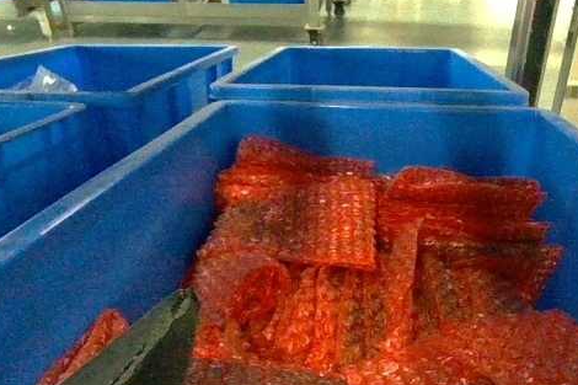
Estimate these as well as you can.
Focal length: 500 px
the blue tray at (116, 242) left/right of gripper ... left
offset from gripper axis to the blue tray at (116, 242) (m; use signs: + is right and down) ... (-0.15, 0.11)
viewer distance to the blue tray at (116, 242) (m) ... 0.30
